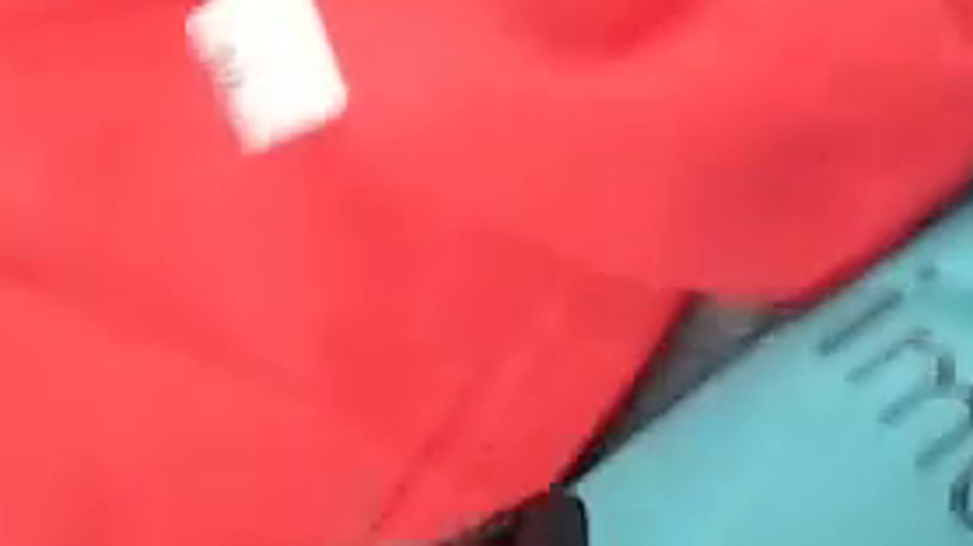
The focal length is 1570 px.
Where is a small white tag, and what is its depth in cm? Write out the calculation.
Pixel: (260, 43)
Edge pixels: (218, 82), (324, 29)
Size in pixels = √((324 - 218)² + (82 - 29)²) = 119 px
Real size ≈ 1.5 cm
Distance = focal length × real size / size in pixels = 1570 × 1.5 / 119 = 19.8 cm
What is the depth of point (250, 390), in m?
0.213
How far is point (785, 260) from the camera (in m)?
0.195
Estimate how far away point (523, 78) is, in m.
0.180
